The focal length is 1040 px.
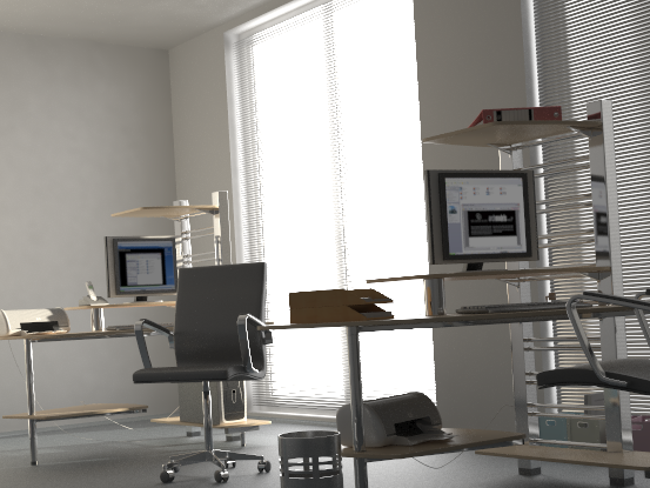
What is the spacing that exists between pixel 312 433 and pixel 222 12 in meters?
4.79

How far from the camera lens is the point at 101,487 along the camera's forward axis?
481 cm

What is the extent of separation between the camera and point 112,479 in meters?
5.06

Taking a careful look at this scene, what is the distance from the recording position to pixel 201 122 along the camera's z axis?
323 inches

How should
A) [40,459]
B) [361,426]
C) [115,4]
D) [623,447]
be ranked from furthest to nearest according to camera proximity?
1. [115,4]
2. [40,459]
3. [623,447]
4. [361,426]

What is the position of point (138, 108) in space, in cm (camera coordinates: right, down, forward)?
(-150, -109, 835)

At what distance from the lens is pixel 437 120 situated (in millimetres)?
6249

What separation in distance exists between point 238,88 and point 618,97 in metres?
3.40

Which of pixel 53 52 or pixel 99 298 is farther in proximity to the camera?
pixel 53 52

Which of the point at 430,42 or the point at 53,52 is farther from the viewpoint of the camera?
the point at 53,52

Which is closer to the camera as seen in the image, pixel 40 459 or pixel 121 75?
pixel 40 459

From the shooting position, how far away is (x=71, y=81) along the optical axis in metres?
7.99

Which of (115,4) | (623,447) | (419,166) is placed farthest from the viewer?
(115,4)

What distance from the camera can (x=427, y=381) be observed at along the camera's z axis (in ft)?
21.6

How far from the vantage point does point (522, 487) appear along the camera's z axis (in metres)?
4.34

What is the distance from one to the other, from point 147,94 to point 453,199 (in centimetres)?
474

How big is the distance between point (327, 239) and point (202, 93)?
1.84 m

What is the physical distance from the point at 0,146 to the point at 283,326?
15.0ft

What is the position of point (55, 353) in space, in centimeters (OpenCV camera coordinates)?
(-203, 82, 769)

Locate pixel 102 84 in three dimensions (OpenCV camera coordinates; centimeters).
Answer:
(-175, -126, 817)

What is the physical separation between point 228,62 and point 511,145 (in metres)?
3.73

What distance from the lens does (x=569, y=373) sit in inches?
132

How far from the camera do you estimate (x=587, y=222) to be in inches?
218
